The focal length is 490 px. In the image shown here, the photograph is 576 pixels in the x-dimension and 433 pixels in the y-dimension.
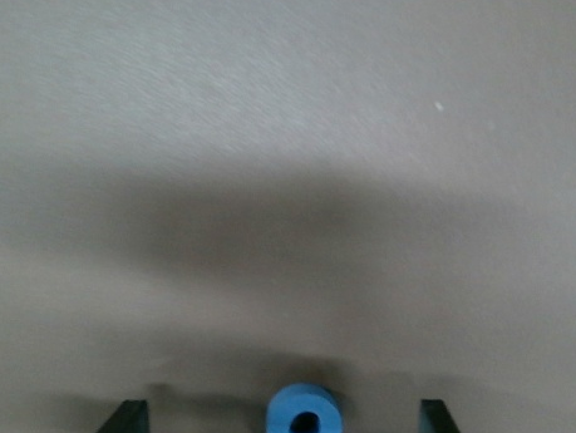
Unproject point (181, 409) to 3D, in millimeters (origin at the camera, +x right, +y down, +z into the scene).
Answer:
(-35, 65, 162)

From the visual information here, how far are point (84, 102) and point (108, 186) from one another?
0.026 meters

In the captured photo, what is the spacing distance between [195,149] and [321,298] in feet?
0.204

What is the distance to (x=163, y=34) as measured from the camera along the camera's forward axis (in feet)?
0.488

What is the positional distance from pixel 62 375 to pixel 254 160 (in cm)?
9.4

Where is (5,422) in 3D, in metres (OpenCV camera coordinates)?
(-0.092, 0.068, 0.162)

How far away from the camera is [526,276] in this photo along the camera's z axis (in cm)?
16.0

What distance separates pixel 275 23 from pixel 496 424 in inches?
6.09

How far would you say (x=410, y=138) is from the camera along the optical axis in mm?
154

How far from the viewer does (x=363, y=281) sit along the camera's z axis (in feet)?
0.521

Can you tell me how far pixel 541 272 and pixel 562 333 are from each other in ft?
0.078

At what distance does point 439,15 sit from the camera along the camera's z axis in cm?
15.0

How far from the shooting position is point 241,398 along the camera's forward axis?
16.2 cm

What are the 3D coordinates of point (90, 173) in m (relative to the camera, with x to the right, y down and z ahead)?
(-0.060, -0.013, 0.153)

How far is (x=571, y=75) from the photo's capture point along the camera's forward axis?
0.501 feet

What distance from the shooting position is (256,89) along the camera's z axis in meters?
0.151

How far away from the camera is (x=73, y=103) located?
0.494ft

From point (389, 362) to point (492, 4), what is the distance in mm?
120
